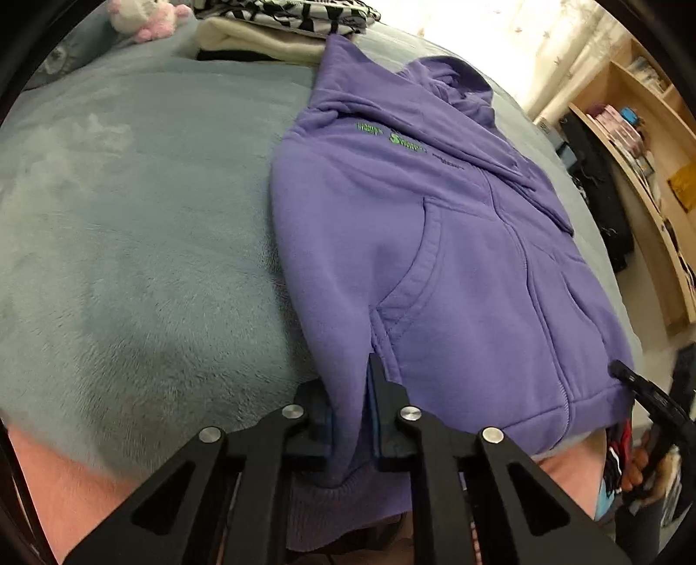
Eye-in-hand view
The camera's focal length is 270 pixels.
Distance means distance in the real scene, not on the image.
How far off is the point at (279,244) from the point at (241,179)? 6.7 centimetres.
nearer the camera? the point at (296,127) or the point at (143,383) The point at (143,383).
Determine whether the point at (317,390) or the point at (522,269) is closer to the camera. The point at (317,390).
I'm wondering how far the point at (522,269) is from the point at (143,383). 27.3 centimetres.
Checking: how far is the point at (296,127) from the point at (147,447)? 24.1 centimetres.
